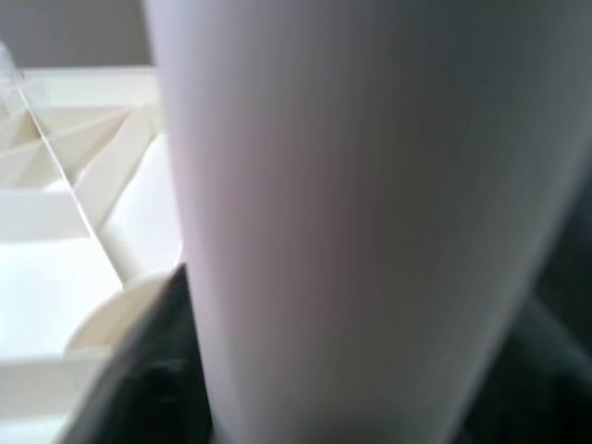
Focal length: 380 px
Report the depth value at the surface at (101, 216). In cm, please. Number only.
23.6
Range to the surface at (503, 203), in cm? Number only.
4.7
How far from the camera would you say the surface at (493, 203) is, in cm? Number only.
4.6
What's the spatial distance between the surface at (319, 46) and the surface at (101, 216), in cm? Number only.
23.5
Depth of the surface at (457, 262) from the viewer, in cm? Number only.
4.8
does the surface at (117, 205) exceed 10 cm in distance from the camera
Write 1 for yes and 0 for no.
1
